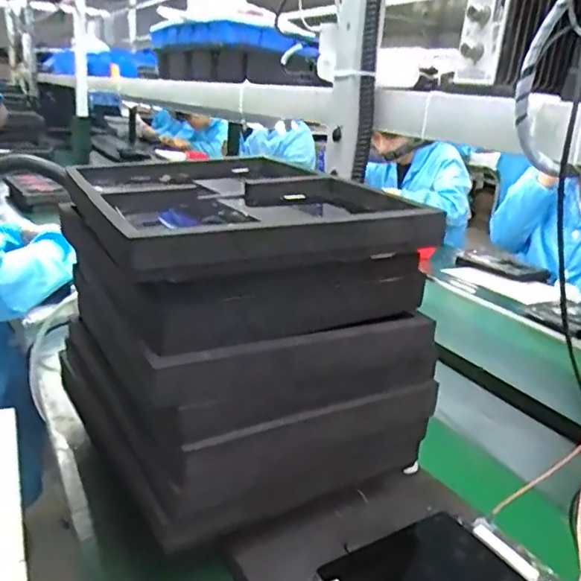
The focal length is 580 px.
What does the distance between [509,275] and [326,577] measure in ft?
4.566

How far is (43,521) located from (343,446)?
1127mm

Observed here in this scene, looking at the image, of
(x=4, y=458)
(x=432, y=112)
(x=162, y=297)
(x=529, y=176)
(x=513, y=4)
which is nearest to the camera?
(x=162, y=297)

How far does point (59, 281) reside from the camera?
3.588 feet

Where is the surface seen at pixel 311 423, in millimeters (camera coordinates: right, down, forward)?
(20, 123, 534)

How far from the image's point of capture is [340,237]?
50.0 cm

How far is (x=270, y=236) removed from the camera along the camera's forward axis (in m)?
0.475

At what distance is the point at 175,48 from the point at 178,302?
3.186 feet

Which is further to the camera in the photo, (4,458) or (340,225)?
(4,458)

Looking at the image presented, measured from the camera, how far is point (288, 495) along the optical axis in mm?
542

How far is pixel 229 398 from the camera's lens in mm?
484

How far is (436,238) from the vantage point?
0.554 m

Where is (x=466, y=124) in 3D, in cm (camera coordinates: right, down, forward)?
(20.2, -19.1, 66.4)

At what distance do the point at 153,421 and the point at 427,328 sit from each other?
27.9cm

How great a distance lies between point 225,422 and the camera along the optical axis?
48.8 centimetres

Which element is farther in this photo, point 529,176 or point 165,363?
point 529,176

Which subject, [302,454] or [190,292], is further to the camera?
[302,454]

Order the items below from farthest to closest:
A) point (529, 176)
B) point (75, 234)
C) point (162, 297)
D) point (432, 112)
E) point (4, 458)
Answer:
1. point (529, 176)
2. point (4, 458)
3. point (75, 234)
4. point (432, 112)
5. point (162, 297)

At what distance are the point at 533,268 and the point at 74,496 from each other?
145.8 cm

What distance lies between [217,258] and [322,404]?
0.182m

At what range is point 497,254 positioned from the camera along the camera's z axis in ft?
5.661

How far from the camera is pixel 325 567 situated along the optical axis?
53.3 centimetres

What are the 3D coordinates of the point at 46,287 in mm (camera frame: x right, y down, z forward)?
(-458, -6, 1085)
